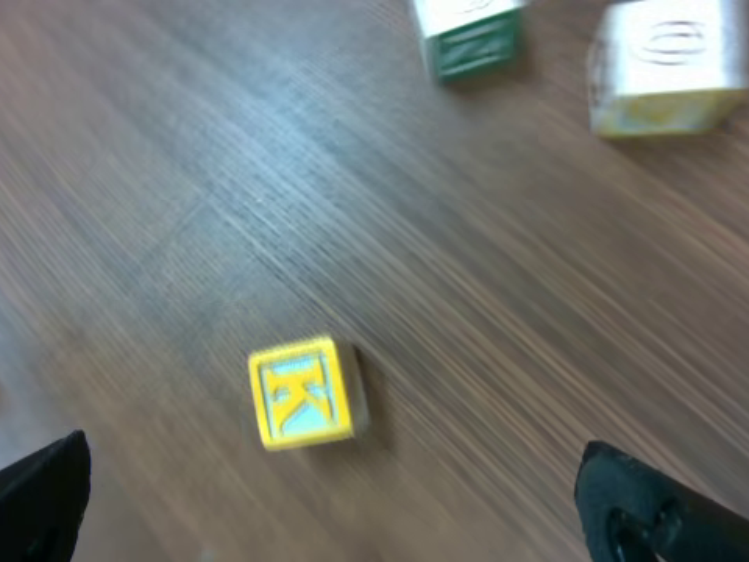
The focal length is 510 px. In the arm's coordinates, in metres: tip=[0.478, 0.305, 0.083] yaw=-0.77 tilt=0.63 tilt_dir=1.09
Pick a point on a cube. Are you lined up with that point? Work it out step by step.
Cube: at (301, 373)
Spot straight below the gripper: (386, 416)
Gap right in the picture ≈ -0.024 m
Gap up in the picture ≈ 0.016 m
Picture right, in the arm's axes = (cos(yaw), sin(yaw)) = (cos(-0.77), sin(-0.77)) = (0.718, -0.696)
Picture up, in the arm's axes = (-sin(yaw), cos(yaw)) = (0.696, 0.718)
Move = gap right × picture right + gap up × picture up = -0.024 × (0.718, -0.696) + 0.016 × (0.696, 0.718) = (-0.006, 0.028) m
New position = tip + move = (0.478, 0.305) + (-0.006, 0.028) = (0.472, 0.333) m
Distance to move = √((-0.006)² + 0.028²) = 0.029 m
Lined up (within 0.02 m)? 0.029 ≥ 0.02, so no
